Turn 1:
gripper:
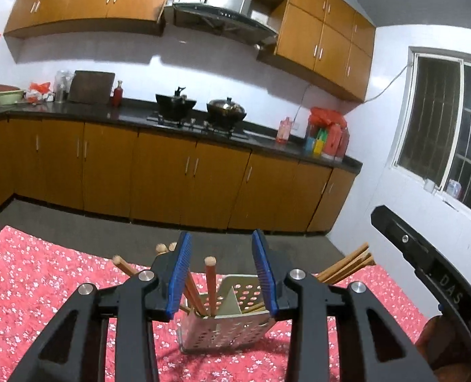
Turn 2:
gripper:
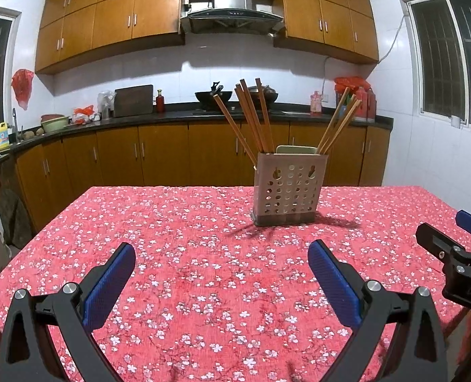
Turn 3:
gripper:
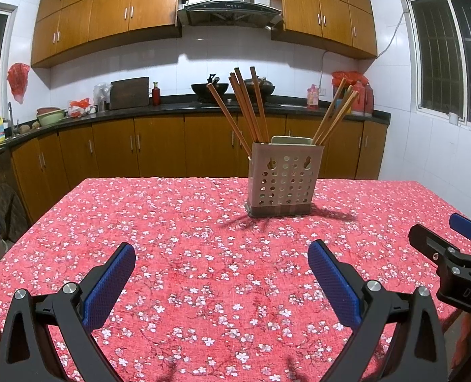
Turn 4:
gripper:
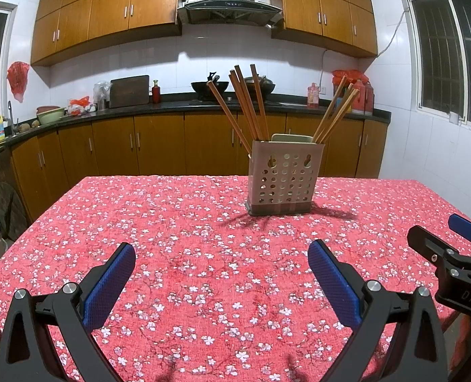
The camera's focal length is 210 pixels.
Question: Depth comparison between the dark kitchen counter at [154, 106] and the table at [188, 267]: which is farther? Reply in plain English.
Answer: When the dark kitchen counter at [154, 106] and the table at [188, 267] are compared by camera distance, the farther is the dark kitchen counter.

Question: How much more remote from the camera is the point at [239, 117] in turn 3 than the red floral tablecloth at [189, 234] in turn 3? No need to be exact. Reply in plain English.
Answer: Behind the red floral tablecloth at [189, 234] in turn 3, at a greater camera distance, sits the point at [239, 117] in turn 3, by 4 ft.

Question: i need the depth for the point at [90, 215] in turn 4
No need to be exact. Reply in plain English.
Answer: The point at [90, 215] in turn 4 appears at a camera distance of 1 ft.

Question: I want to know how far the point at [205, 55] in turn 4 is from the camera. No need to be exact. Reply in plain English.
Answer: The point at [205, 55] in turn 4 has a depth from the camera of 5 ft.

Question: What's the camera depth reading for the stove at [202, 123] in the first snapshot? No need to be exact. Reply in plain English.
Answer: The z-distance from the camera to the stove at [202, 123] in the first snapshot is 5 ft.

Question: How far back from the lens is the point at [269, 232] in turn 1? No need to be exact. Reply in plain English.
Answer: In camera coordinates, the point at [269, 232] in turn 1 has a depth of 6 ft.

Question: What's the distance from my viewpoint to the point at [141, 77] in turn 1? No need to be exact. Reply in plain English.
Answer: In camera coordinates, the point at [141, 77] in turn 1 has a depth of 5 ft.

